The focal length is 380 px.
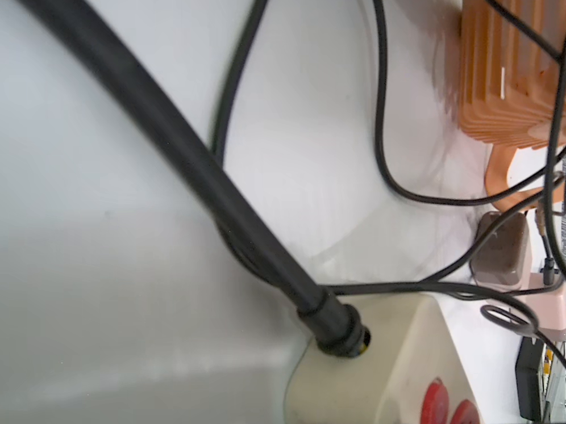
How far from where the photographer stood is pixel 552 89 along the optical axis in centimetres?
13.2

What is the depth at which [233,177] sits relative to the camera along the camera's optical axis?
87 mm

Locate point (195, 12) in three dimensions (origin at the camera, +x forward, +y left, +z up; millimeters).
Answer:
(79, 15, 35)

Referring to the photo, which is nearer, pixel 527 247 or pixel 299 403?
pixel 299 403

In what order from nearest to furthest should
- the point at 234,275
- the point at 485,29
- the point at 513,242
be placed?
1. the point at 234,275
2. the point at 485,29
3. the point at 513,242

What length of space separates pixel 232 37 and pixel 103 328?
0.06 meters

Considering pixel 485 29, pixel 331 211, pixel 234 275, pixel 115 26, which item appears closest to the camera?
pixel 115 26

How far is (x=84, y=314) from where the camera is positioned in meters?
0.07

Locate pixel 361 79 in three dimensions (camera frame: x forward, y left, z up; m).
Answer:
(0.122, -0.026, 0.040)

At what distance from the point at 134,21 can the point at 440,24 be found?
146mm

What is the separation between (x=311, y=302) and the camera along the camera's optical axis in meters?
0.08

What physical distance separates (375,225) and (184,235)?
0.236 feet

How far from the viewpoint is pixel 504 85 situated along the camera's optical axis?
5.66 inches

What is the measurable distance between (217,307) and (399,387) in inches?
1.85

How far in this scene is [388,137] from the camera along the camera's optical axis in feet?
0.45

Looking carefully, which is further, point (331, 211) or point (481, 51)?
point (481, 51)

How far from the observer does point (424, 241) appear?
0.16 m

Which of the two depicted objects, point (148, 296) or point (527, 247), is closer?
point (148, 296)

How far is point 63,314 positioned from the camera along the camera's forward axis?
2.61 inches

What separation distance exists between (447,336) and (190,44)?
0.316 feet

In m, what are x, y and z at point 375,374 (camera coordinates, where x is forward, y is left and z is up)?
(0.090, -0.023, -0.037)

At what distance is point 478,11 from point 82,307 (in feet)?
0.57

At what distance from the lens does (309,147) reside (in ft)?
0.34
